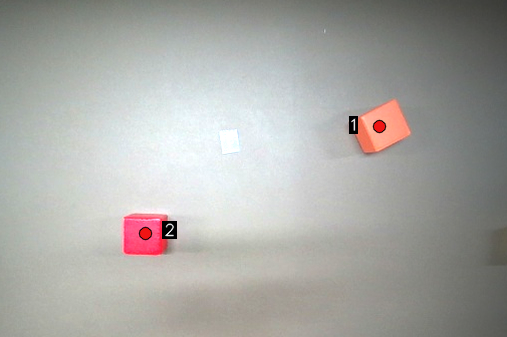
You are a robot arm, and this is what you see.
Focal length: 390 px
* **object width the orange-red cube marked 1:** 0.063 m.
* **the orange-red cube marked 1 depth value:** 0.478 m.
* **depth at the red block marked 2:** 0.493 m.
